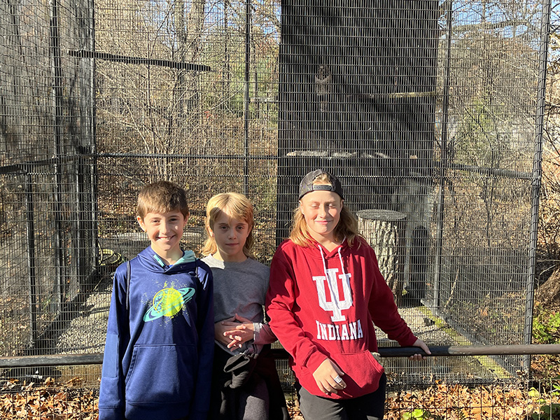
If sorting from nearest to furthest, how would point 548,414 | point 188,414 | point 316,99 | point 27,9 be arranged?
1. point 188,414
2. point 548,414
3. point 27,9
4. point 316,99

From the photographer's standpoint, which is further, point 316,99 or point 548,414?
point 316,99

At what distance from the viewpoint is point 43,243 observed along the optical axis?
505 centimetres

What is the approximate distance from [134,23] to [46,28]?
0.84 metres

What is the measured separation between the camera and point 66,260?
18.2 feet

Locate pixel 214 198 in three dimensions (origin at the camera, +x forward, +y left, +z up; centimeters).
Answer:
(225, 28, 5)

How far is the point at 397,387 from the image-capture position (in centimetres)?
462

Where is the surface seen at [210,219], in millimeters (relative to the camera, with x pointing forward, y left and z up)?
(2244, 297, -40)

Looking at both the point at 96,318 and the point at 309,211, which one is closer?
the point at 309,211

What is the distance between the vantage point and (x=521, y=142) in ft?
15.9

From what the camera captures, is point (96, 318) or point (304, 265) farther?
point (96, 318)

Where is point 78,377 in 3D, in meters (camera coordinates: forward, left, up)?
(4.56, 1.75, -1.45)

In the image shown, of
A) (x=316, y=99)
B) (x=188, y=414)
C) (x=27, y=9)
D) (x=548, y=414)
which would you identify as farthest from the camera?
(x=316, y=99)

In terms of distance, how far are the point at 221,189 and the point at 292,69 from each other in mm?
1493

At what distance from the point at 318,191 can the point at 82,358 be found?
1.19 metres

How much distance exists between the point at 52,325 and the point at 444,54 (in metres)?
4.69

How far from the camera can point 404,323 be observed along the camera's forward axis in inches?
95.9

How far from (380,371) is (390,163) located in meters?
3.61

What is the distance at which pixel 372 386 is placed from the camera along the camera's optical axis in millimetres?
2088

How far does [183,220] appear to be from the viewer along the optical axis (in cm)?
215

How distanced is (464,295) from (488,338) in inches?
21.4

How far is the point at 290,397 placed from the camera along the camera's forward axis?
442cm

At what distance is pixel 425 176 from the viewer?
16.6 feet
